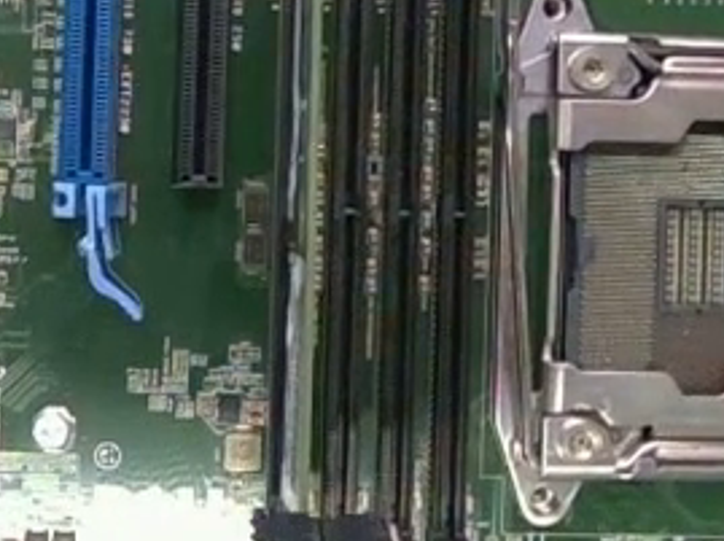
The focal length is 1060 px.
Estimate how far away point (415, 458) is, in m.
0.200
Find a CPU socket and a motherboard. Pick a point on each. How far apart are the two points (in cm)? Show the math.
CPU socket: pixel (703, 297), depth ≈ 20.2 cm
Motherboard: pixel (189, 20), depth ≈ 20.0 cm
Difference in the image plane ≈ 11.2 cm
Depth difference = 20.2 − 20.0 = 0.2 cm
Straight-line distance = √(difference in the image plane² + depth difference²) = √(11.2² + 0.2²) = 11.2 cm
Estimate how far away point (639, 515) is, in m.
0.203
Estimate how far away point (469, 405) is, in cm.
20.2
